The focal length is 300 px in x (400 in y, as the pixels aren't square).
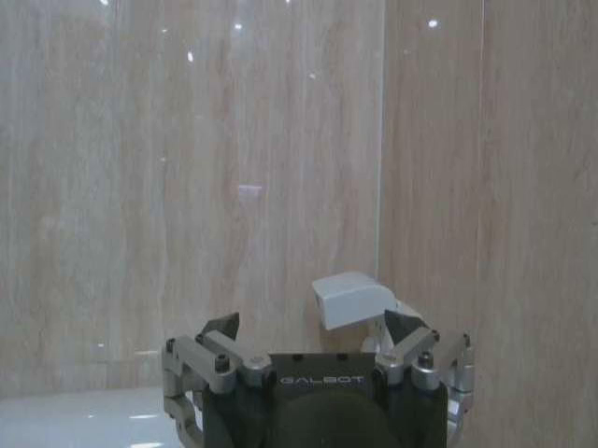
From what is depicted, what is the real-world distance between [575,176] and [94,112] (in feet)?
2.026

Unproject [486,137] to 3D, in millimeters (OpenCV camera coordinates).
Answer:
(207, -77, 335)

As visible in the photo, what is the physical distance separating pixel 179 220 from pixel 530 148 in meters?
0.476

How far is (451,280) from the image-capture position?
38.3 cm

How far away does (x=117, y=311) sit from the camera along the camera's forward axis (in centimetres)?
48.0

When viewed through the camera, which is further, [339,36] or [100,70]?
[339,36]

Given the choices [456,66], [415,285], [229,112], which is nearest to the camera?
[456,66]

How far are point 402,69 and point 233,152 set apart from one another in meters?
0.309

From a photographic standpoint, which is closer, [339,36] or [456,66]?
[456,66]

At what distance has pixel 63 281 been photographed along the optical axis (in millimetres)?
467

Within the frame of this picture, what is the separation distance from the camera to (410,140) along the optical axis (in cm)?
48.5

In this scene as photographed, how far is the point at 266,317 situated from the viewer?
1.717ft

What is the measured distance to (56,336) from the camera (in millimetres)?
462

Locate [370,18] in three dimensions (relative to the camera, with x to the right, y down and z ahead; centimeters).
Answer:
(13.5, -31.0, 58.8)

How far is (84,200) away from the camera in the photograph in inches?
18.77

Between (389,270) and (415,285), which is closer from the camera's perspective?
(415,285)

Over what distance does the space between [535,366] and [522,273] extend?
6.4cm

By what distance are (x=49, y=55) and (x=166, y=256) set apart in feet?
0.986

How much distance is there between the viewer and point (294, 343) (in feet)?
1.748

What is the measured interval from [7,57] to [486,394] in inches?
29.52

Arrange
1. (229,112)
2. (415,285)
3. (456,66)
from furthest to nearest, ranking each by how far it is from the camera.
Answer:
(229,112) > (415,285) > (456,66)

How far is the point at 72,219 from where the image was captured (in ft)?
1.550

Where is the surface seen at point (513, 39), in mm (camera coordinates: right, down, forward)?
(216, -145, 305)
